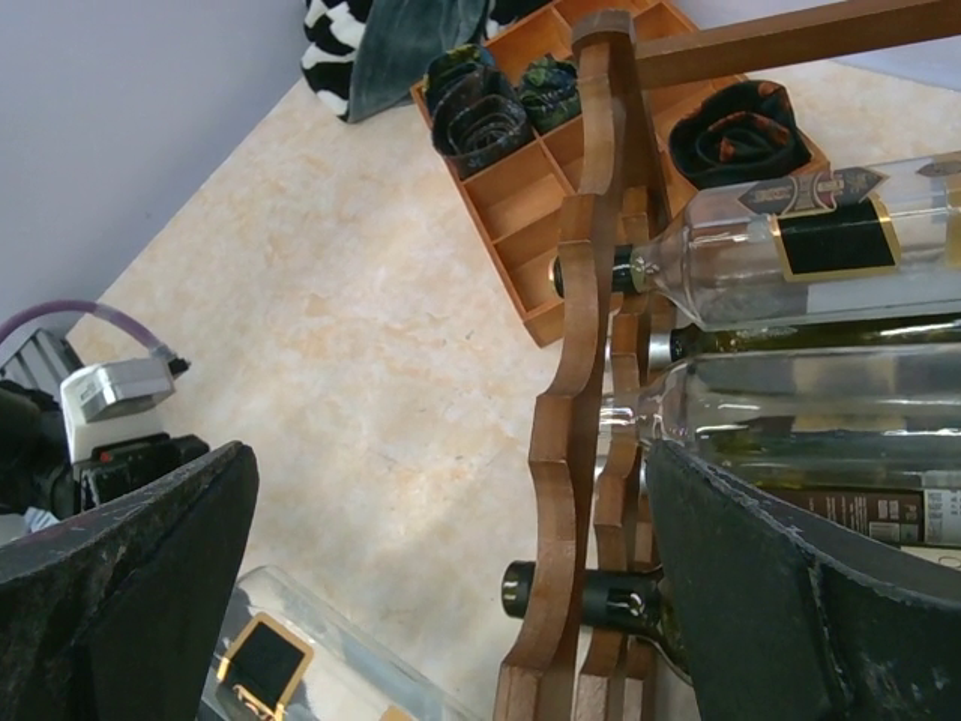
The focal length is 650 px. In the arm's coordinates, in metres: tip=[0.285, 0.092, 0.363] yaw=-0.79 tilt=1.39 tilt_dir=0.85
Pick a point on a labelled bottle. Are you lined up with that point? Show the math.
Labelled bottle: pixel (957, 232)
Going straight down, the gripper lands at: (563, 557)
Gap right in the picture: about 0.178 m
Gap up in the picture: about 0.134 m
Picture right, in the arm's axes = (cos(yaw), sin(yaw)) = (cos(-0.79), sin(-0.79)) = (0.704, -0.710)
Picture up, in the arm's axes = (-sin(yaw), cos(yaw)) = (0.710, 0.704)
Move = gap right * picture right + gap up * picture up = 0.178 * (0.704, -0.710) + 0.134 * (0.710, 0.704) = (0.220, -0.032) m
New position = tip + move = (0.285, 0.092) + (0.220, -0.032) = (0.505, 0.060) m
Length of the move = sqrt(0.220^2 + (-0.032)^2) = 0.222 m
Lined up (within 0.02 m)? 0.222 >= 0.02, so no
